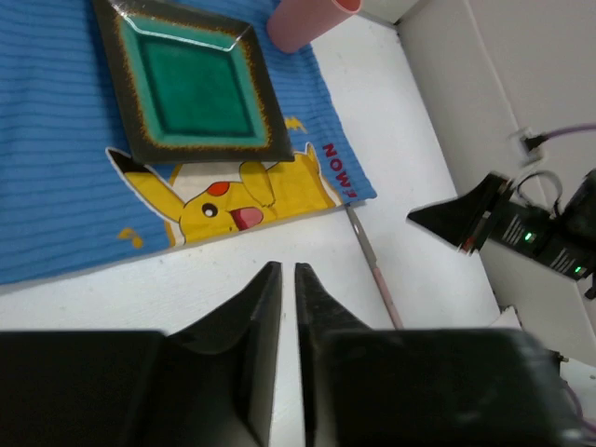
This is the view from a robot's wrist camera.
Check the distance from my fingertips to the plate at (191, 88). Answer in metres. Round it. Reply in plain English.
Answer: Measured at the fingertips, my distance to the plate at (191, 88) is 0.35 metres.
